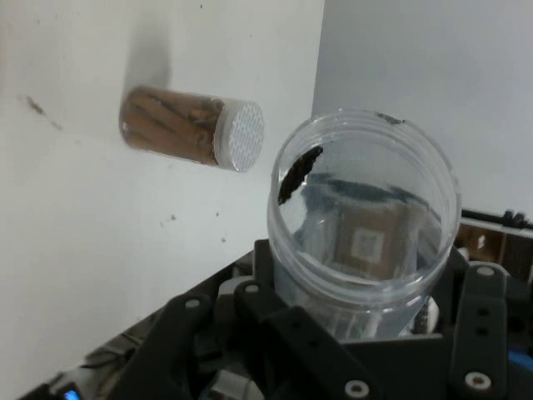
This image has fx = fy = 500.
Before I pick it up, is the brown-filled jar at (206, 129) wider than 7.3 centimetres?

no

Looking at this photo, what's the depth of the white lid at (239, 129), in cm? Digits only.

43.2

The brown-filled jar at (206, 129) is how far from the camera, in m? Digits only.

0.432

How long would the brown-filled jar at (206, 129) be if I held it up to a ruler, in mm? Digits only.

133

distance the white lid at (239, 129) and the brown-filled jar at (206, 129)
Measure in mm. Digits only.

29

